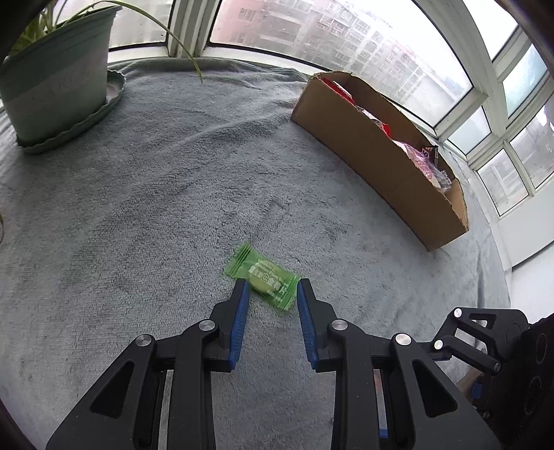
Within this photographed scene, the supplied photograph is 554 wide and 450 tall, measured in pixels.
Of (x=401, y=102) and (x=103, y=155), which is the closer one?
(x=103, y=155)

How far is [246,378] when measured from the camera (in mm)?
100

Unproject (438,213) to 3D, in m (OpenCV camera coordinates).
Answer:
(0.180, -0.018, 0.180)

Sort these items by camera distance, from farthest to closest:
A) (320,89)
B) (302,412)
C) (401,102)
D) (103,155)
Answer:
1. (401,102)
2. (320,89)
3. (103,155)
4. (302,412)

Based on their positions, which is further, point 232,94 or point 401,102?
point 401,102

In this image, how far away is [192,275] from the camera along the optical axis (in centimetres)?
11.7

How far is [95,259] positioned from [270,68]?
0.36 metres

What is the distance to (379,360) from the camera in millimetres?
62

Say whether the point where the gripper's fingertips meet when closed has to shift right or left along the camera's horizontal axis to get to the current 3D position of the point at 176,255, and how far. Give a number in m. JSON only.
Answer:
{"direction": "left", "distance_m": 0.058}

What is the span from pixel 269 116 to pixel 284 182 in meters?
0.09

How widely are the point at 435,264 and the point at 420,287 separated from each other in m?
0.06

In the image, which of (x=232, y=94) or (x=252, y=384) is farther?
(x=232, y=94)

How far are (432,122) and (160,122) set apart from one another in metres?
0.87

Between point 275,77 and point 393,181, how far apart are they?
0.24 meters

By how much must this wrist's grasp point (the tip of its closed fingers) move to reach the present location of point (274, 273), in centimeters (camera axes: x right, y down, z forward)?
(0.2, -0.8, 0.1)

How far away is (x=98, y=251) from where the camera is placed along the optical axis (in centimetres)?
9.9

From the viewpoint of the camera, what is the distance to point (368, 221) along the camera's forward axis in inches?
7.61

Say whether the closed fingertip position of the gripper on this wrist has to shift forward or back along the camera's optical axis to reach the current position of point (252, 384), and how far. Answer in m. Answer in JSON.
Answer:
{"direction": "back", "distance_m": 0.031}

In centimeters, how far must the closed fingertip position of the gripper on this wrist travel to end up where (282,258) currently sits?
2.2

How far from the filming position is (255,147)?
18.4 cm

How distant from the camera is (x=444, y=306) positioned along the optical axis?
7.40 inches

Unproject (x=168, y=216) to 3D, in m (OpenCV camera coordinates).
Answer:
(-0.068, -0.009, 0.127)

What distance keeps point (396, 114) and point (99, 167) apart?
1.306 ft

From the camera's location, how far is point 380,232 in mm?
193

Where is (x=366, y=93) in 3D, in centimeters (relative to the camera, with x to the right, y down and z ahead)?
(15.6, -22.8, 27.5)

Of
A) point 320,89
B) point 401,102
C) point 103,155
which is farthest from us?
point 401,102

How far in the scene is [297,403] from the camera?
0.10 meters
